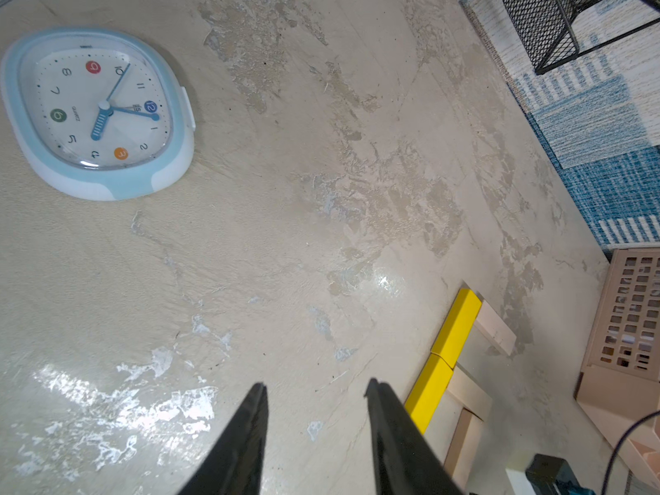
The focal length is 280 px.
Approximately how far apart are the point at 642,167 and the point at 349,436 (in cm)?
59.9

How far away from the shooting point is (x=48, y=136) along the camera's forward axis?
6.50 inches

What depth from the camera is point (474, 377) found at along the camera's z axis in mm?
384

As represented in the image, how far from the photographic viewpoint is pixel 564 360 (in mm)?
491

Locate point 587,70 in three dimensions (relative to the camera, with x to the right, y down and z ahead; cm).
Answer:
(37.5, -24.2, 40.3)

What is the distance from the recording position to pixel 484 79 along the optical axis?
1.363ft

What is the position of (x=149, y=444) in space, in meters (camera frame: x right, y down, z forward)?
(-0.136, 0.139, 0.211)

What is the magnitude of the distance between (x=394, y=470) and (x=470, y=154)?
410 mm

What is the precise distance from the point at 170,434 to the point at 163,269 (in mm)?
120

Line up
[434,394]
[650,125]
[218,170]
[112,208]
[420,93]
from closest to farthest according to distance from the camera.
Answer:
[112,208]
[218,170]
[434,394]
[420,93]
[650,125]

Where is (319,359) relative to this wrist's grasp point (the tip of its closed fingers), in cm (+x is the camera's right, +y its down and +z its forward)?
(-1.0, 5.5, 18.1)

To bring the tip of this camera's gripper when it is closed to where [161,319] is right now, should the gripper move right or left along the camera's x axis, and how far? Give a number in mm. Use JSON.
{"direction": "left", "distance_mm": 130}

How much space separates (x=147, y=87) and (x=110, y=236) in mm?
104

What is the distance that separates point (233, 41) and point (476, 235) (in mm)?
364

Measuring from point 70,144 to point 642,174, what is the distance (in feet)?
2.43

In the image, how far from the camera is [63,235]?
0.19 meters

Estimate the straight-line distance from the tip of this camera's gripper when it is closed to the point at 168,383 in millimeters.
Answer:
182

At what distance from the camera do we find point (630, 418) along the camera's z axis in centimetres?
43.9

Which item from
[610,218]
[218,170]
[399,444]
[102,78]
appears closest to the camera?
[399,444]

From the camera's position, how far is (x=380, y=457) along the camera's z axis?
0.08 meters

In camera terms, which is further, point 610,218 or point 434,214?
point 610,218

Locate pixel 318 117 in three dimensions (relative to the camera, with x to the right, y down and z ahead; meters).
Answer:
(-0.012, -0.127, 0.285)

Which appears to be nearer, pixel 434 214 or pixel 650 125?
pixel 434 214

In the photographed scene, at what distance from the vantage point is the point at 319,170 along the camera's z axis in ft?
0.93

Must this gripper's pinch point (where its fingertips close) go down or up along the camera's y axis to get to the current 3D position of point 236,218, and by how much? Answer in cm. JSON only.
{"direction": "up", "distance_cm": 7.3}

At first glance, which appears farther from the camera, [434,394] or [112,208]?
[434,394]

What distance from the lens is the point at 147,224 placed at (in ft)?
0.70
